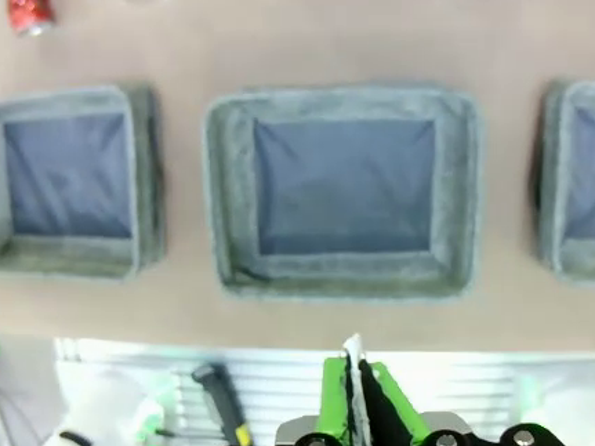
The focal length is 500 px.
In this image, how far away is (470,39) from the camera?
53.0 cm

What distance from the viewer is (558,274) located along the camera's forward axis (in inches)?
19.53

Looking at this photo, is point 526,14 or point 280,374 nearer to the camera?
point 526,14

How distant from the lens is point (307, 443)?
4.20 inches

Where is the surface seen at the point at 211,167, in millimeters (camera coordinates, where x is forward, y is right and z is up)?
(531, -91, 59)

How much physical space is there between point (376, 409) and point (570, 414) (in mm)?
737

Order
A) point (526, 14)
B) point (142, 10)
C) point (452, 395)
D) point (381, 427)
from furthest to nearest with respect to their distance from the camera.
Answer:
point (452, 395) → point (142, 10) → point (526, 14) → point (381, 427)

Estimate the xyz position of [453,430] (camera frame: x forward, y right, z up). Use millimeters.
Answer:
(108, 36, -48)

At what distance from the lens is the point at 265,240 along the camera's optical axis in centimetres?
61.0

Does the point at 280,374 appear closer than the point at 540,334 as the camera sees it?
No

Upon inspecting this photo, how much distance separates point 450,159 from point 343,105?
13.5cm

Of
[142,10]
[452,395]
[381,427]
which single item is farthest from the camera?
[452,395]

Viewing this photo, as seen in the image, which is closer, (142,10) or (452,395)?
(142,10)

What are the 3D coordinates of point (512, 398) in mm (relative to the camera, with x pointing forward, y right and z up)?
(774, 366, -295)

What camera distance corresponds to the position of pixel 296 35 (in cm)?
55.5

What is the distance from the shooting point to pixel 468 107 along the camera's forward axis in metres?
0.486

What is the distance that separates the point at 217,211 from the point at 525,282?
0.382 metres

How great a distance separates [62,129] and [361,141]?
38.0 centimetres

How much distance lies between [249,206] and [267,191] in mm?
28

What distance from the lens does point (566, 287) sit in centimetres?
58.0

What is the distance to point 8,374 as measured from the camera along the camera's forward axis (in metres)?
1.816

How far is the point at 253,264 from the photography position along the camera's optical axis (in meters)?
0.611

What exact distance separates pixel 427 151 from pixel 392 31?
0.143m
